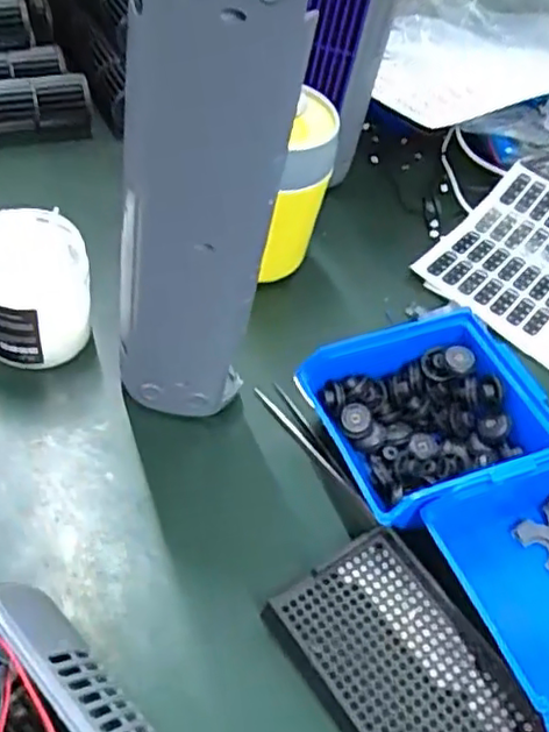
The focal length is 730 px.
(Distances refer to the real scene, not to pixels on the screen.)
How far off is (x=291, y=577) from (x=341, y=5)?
40.1 cm

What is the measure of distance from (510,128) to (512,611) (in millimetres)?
452

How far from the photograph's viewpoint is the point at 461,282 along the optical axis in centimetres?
61.8

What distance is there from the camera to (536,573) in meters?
0.463

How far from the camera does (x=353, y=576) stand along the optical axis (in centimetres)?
42.7

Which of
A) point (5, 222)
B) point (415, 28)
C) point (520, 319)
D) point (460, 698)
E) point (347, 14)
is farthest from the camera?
point (415, 28)

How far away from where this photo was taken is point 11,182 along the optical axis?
0.612 metres

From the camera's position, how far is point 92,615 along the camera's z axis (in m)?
0.401

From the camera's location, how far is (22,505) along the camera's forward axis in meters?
0.434

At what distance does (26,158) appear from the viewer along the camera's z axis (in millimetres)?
623

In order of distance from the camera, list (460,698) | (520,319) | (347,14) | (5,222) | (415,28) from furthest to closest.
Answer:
(415,28), (520,319), (347,14), (5,222), (460,698)

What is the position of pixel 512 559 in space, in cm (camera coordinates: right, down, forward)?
(14.9, 12.1, 46.8)

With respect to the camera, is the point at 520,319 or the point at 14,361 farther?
the point at 520,319

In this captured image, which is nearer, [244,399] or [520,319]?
[244,399]

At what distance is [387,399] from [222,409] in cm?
11.3

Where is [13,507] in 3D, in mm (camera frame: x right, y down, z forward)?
(-156, 85, 432)

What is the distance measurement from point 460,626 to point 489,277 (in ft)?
1.030

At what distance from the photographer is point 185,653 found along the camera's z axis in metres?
0.398

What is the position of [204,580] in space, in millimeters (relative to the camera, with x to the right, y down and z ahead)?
(-41, 124, 423)

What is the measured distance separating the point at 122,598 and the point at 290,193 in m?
0.288

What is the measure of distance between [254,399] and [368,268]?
18.2cm

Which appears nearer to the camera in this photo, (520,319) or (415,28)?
(520,319)

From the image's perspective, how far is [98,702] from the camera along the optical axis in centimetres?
31.6
